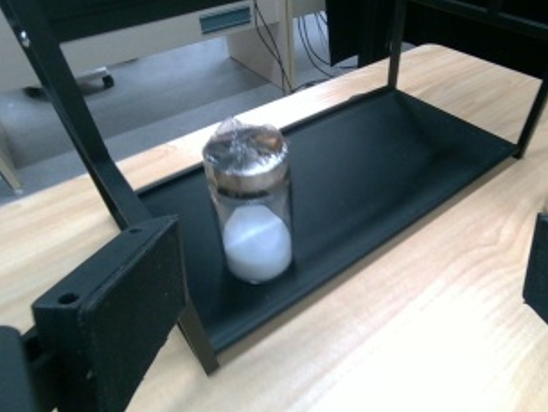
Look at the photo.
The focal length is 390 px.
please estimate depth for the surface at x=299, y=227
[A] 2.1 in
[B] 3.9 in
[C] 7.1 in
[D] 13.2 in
[D] 13.2 in
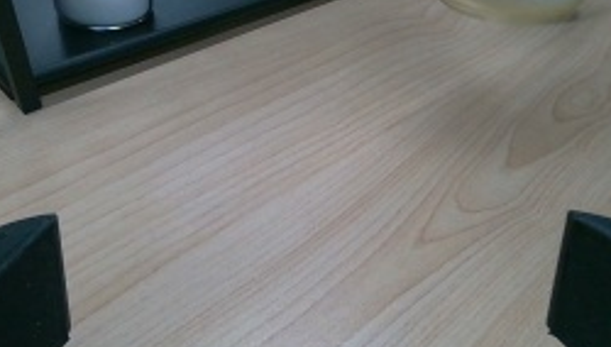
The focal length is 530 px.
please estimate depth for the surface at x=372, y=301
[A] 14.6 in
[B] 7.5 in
[B] 7.5 in
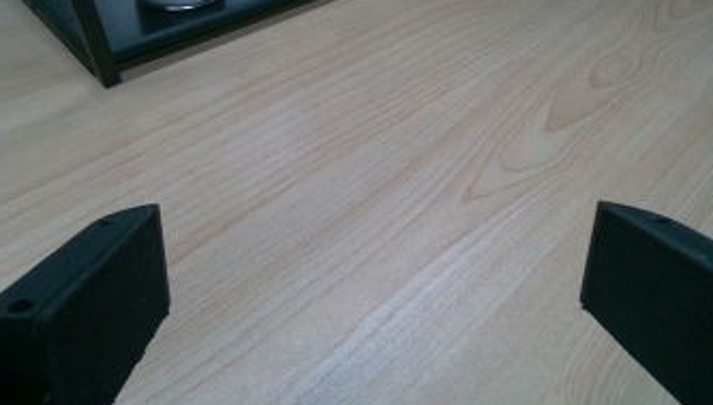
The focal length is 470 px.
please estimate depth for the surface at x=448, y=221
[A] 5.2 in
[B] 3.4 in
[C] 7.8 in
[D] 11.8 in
[C] 7.8 in
